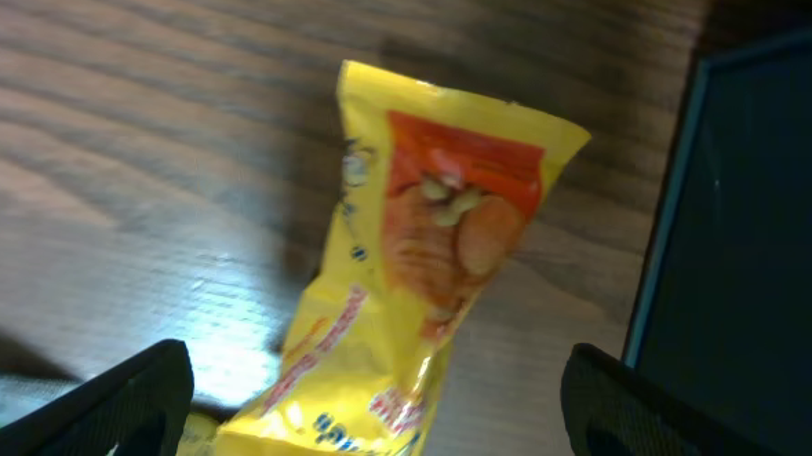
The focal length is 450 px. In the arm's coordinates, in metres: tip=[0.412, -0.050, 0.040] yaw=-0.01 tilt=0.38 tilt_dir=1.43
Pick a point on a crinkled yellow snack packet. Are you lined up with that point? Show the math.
Crinkled yellow snack packet: pixel (458, 154)
Going straight down, the gripper lands at: (366, 332)
Error right in the picture: about 0.021 m
Error up in the picture: about 0.046 m
Picture right, in the arm's axes = (cos(yaw), sin(yaw)) = (cos(-0.01), sin(-0.01)) = (1.000, -0.010)
Picture up, in the arm's axes = (-sin(yaw), cos(yaw)) = (0.010, 1.000)
Move = error right * picture right + error up * picture up = 0.021 * (1.000, -0.010) + 0.046 * (0.010, 1.000) = (0.021, 0.046) m
Goal = tip + move = (0.412, -0.050) + (0.021, 0.046) = (0.433, -0.004) m
Length of the move = sqrt(0.021^2 + 0.046^2) = 0.051 m
Lined up (within 0.02 m)? 0.051 >= 0.02, so no
